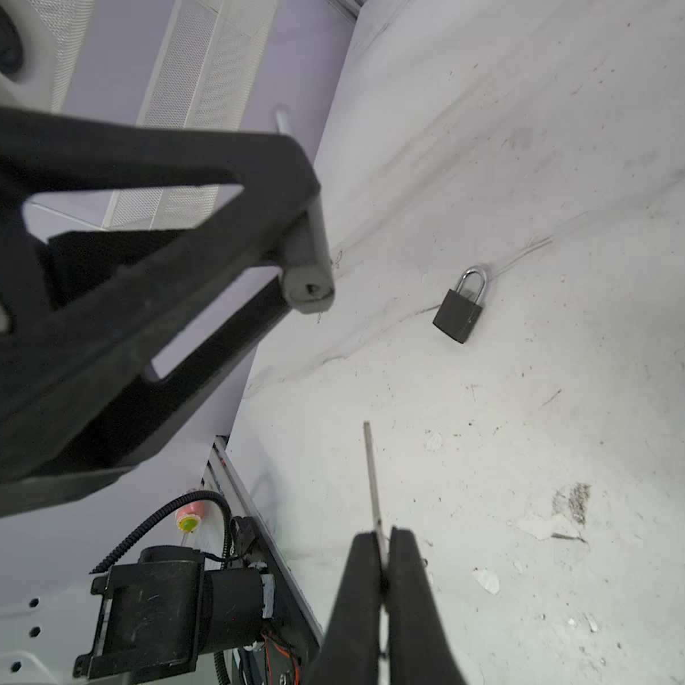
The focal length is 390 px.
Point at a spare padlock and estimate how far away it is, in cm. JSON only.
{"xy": [459, 309], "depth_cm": 27.6}
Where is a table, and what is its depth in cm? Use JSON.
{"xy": [670, 415], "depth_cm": 17.3}
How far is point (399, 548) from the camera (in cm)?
8.4
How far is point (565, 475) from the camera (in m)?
0.20
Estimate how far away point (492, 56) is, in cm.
33.4
